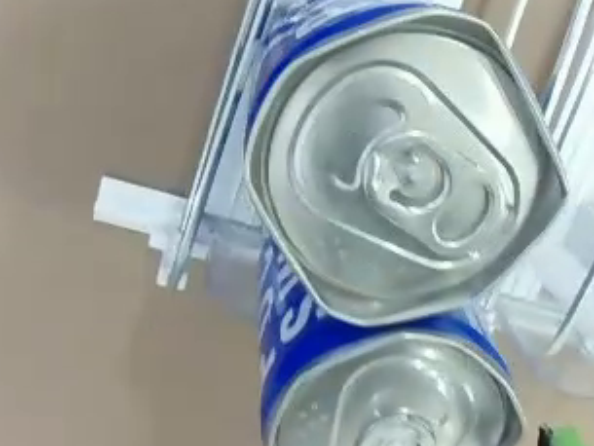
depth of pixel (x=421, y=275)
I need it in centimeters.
Approximately 11.5 centimeters.
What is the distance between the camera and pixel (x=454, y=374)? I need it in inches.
Approximately 4.9 inches.
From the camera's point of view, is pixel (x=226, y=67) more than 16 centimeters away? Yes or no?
yes
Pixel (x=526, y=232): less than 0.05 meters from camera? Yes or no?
no
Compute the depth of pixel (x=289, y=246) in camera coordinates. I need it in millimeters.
It's 110 millimeters away.
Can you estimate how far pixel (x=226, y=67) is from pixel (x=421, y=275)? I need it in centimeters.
My estimate is 14.7 centimeters.
